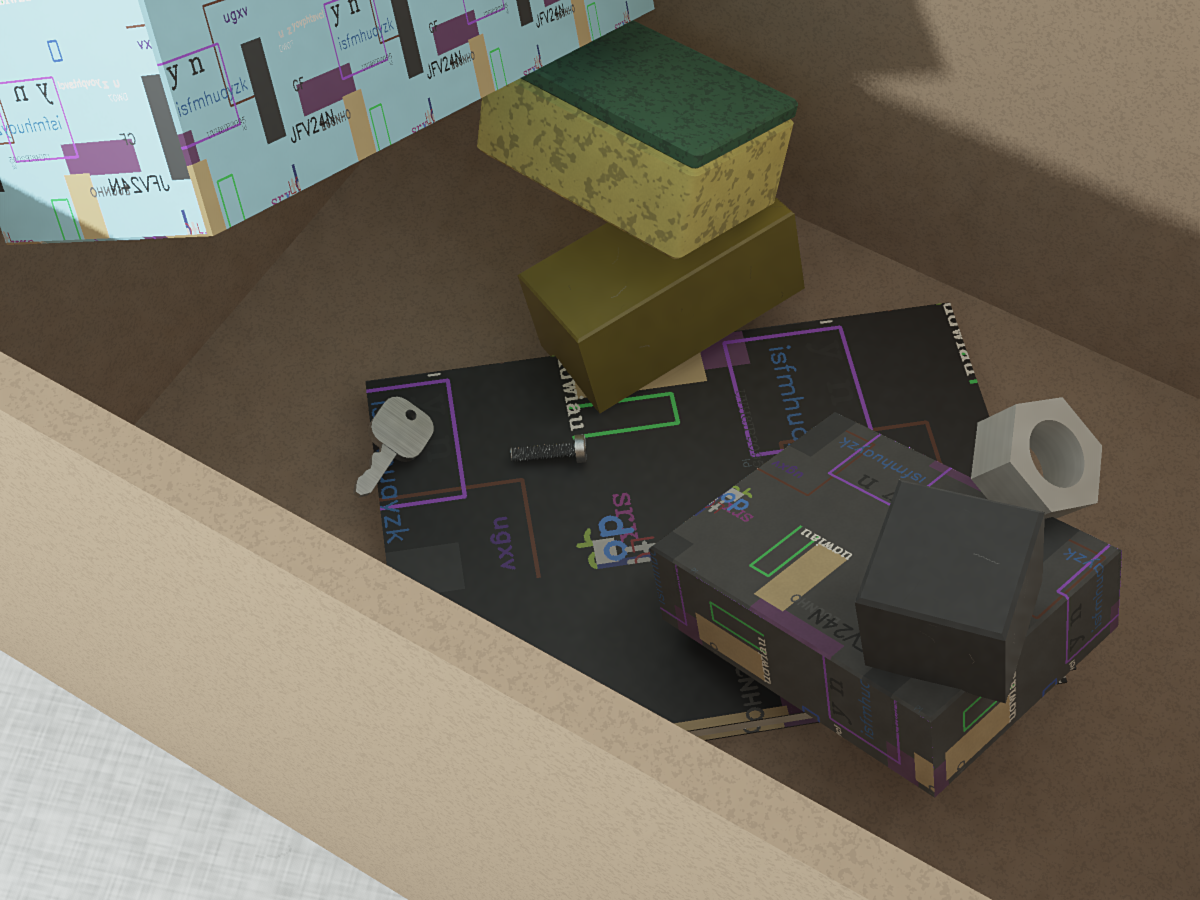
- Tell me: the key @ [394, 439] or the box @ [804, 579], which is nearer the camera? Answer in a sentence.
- Looking at the key @ [394, 439] and the box @ [804, 579], what sits nearer the lens is the box.
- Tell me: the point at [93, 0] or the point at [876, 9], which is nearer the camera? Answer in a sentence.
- Looking at the point at [93, 0] and the point at [876, 9], what sits nearer the lens is the point at [93, 0].
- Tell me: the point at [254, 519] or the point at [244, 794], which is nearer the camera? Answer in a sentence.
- Looking at the point at [254, 519] and the point at [244, 794], what sits nearer the lens is the point at [254, 519].
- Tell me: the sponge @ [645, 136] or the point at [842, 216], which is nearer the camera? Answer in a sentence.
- Looking at the sponge @ [645, 136] and the point at [842, 216], what sits nearer the lens is the sponge @ [645, 136].
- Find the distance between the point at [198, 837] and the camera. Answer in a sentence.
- In this image, the depth of the point at [198, 837] is roughly 48.5 cm.
